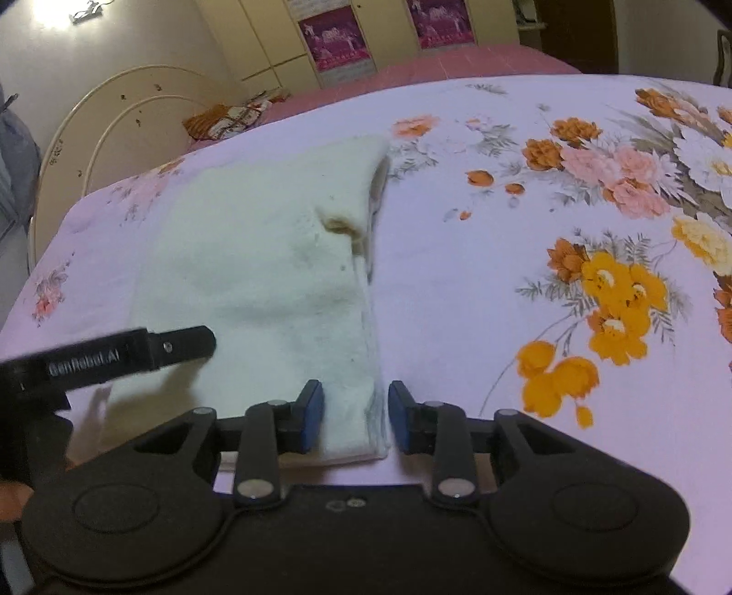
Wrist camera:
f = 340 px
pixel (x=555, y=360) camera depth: 14 cm
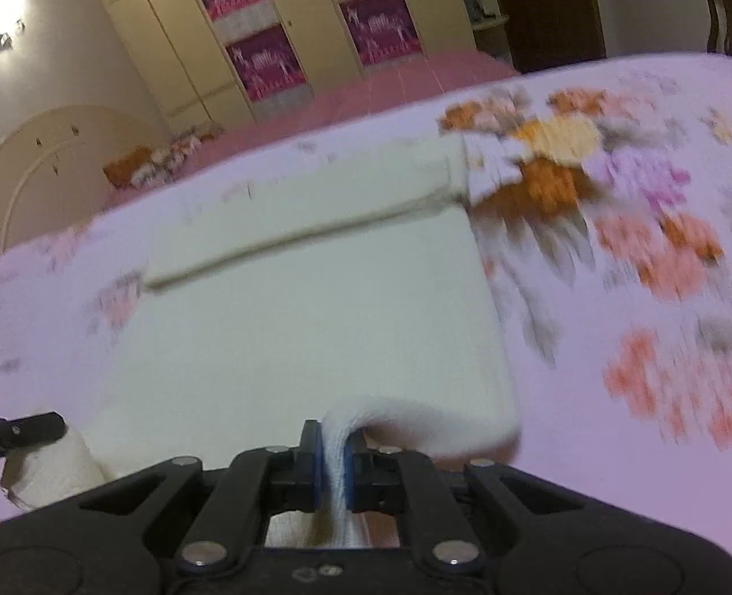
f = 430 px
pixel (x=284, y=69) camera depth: 233 cm
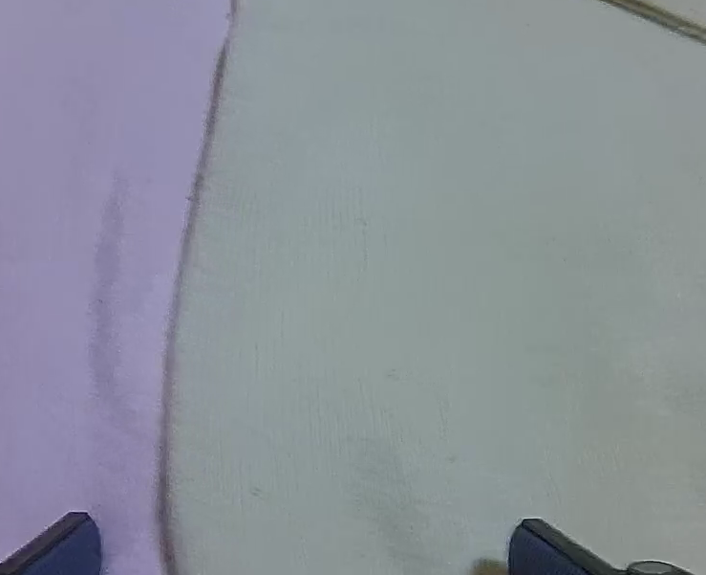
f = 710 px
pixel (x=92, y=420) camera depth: 16 cm
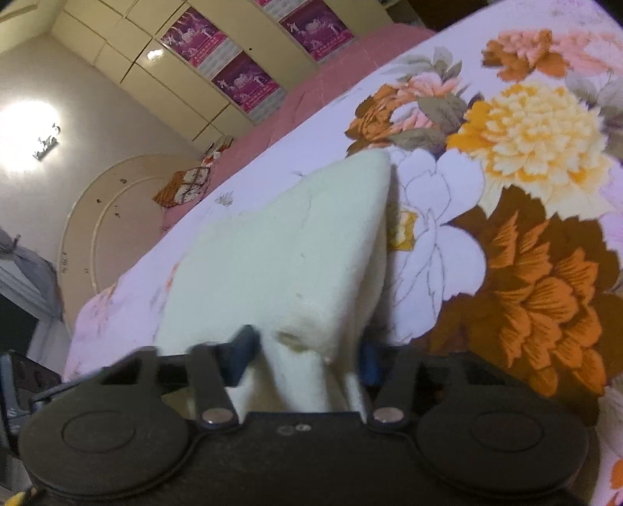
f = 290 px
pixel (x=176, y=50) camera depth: 168 cm
